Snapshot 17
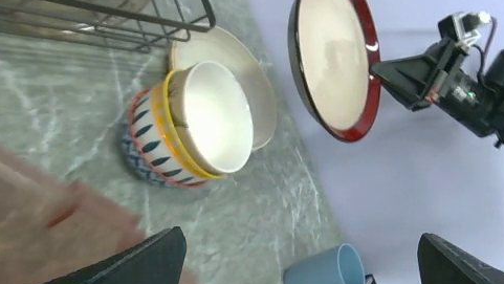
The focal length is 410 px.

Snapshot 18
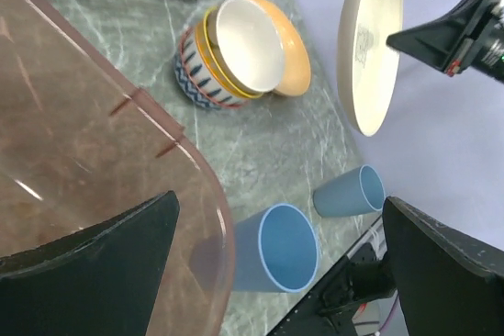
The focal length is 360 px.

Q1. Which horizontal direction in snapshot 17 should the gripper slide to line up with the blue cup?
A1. right

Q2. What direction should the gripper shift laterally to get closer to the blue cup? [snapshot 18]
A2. right

